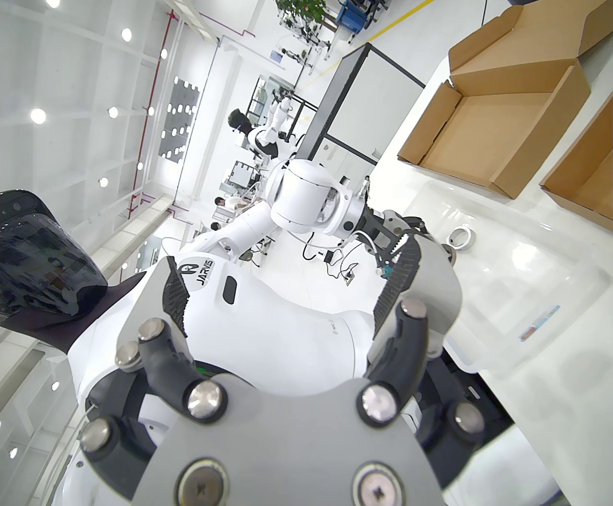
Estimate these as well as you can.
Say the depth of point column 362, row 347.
I'd estimate 454 millimeters.
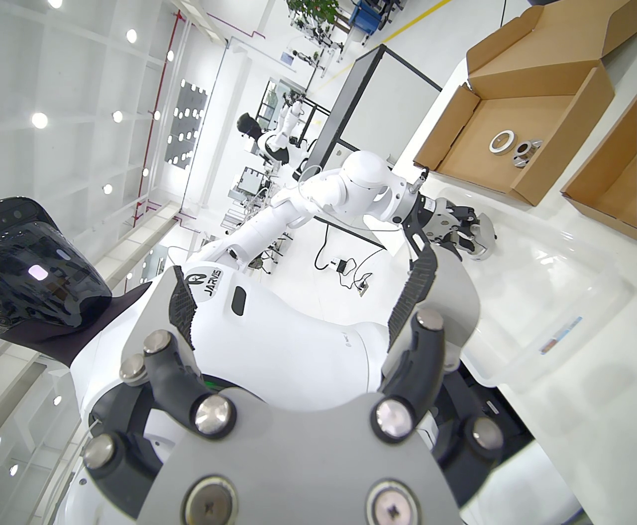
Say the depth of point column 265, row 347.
I'd estimate 375 millimeters.
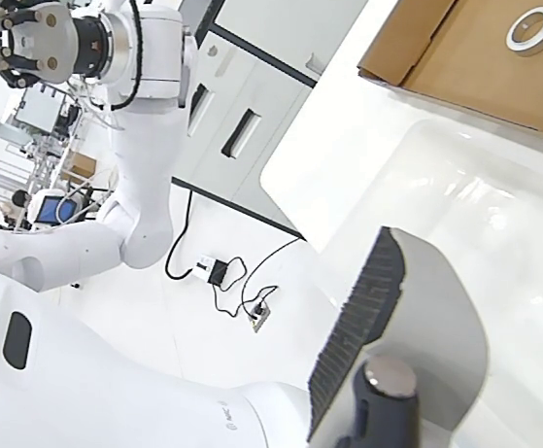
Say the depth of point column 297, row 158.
I'd estimate 867 millimeters.
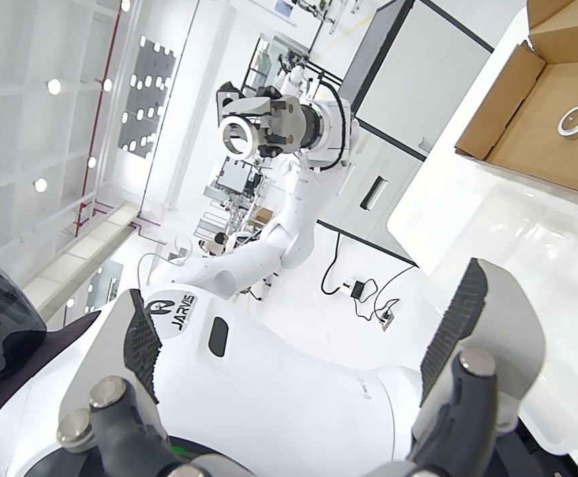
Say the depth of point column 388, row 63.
I'd estimate 968 millimeters.
